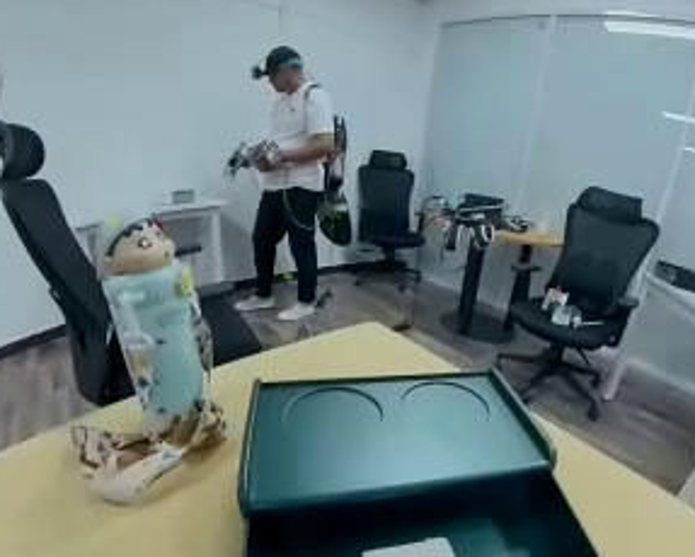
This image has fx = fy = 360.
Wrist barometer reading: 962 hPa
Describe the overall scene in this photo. This is an office-like room with white walls, frosted glass panels, a wood-look floor and several black office chairs. A cartoon-character figure in light blue and a dark green box sit on a yellow tabletop in the foreground. Behind them, a person in a white T-shirt, dark trousers and a cap stands holding a device.
Work out which of the surface at (512,163) and the soft blue toy doll @ (158,352) is closer to the camera. the soft blue toy doll @ (158,352)
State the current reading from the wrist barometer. The wrist barometer reads 962 hPa.
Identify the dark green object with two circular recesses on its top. A tray or storage box
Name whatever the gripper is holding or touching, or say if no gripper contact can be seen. No gripper contact visible
Taking depth into account, what's the distance between the surface at (197,439) and the soft blue toy doll @ (158,352) in meters? approx. 0.09 metres
